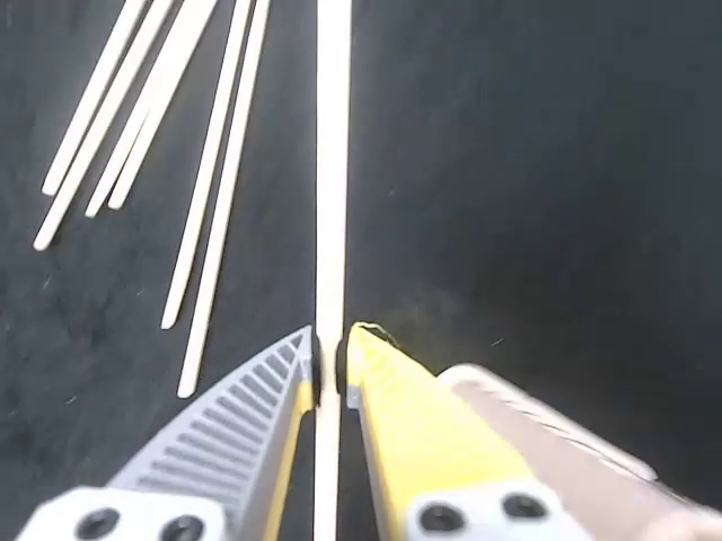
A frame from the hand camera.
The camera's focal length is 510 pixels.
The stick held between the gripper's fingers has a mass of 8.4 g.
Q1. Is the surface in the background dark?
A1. Yes, it is dark.

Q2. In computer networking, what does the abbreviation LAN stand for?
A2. Local area network

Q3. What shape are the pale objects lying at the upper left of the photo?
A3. They are long, thin and straight, like slender rods.

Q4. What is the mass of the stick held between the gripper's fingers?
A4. The held stick has a mass of 8.4 g.

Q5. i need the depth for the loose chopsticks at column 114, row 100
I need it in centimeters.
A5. 23.9

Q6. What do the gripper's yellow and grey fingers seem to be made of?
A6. They seem to be made of plastic.

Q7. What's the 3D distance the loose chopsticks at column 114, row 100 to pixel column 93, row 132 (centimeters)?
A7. 1.8

